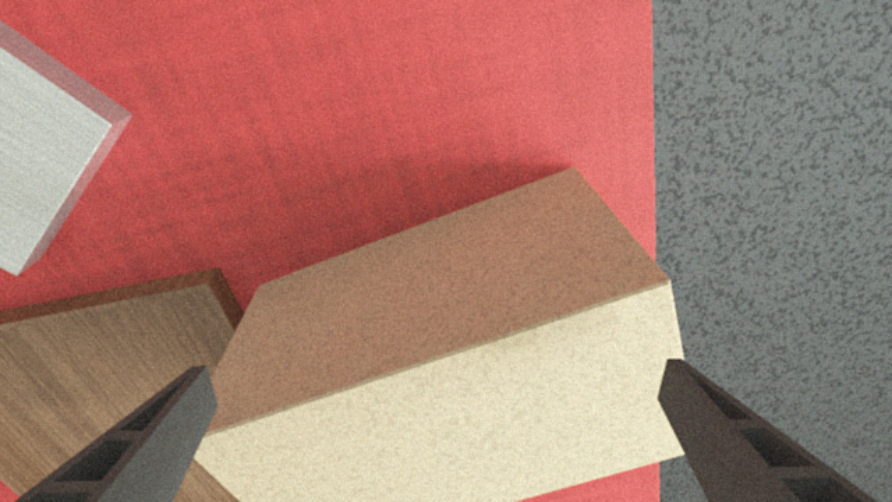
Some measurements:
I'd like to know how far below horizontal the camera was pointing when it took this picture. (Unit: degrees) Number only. 60
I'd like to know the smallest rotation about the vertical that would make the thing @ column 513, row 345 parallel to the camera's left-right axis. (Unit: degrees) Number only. 21
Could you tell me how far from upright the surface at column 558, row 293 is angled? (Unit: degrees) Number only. 0
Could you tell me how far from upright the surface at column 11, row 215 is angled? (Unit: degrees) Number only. 90
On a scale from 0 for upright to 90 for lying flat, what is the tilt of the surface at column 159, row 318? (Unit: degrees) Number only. 90
